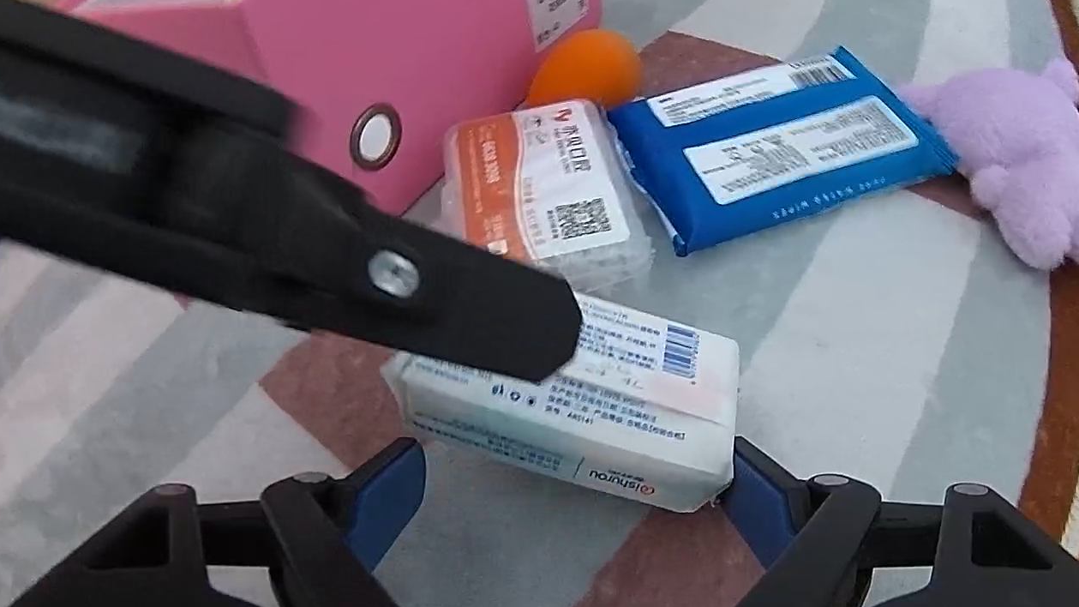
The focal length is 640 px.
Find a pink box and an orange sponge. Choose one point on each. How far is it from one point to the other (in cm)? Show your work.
Pink box: at (426, 21), depth ≈ 22.0 cm
Orange sponge: at (597, 64), depth ≈ 25.3 cm
Offset across the image ≈ 6.6 cm
Depth offset = 25.3 - 22.0 = 3.3 cm
Distance = √(offset across the image² + depth offset²) = √(6.6² + 3.3²) = 7.4 cm
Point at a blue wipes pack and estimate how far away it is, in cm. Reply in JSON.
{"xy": [754, 149], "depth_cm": 22.3}
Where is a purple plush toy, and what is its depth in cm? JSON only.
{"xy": [1016, 134], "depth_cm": 19.3}
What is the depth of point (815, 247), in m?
0.21
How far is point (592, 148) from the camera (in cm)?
21.2
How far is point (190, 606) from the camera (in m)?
0.06
